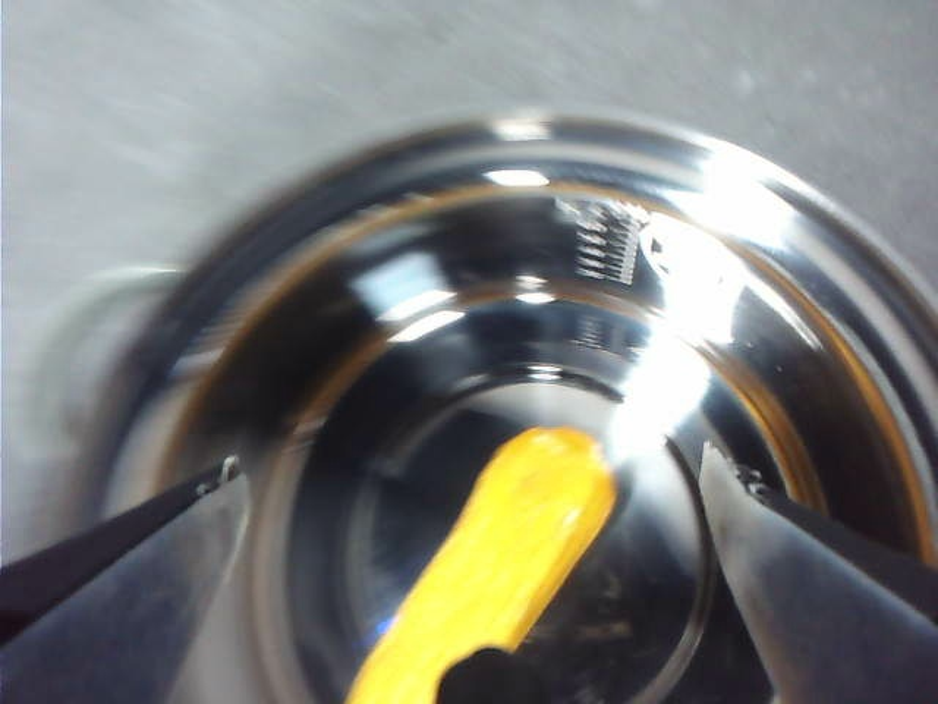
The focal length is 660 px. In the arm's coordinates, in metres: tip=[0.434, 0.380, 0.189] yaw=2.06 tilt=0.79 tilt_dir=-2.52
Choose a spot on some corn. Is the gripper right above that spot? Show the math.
Corn: at (491, 565)
Spot straight below the gripper: (508, 530)
Gap right in the image ≈ -0.005 m
Gap up in the image ≈ -0.010 m
Image right, in the arm's axes = (cos(yaw), sin(yaw)) = (cos(2.06), sin(2.06)) = (-0.470, 0.883)
Image up, in the arm's axes = (-sin(yaw), cos(yaw)) = (-0.883, -0.470)
Move = gap right × image right + gap up × image up = -0.005 × (-0.470, 0.883) + (-0.010) × (-0.883, -0.470) = (0.011, 0.000) m
Target = tip + move = (0.434, 0.380) + (0.011, 0.000) = (0.445, 0.380) m
Distance to move = √(0.011² + 0.000²) = 0.011 m
Lined up (within 0.02 m)? 0.011 < 0.02, so yes
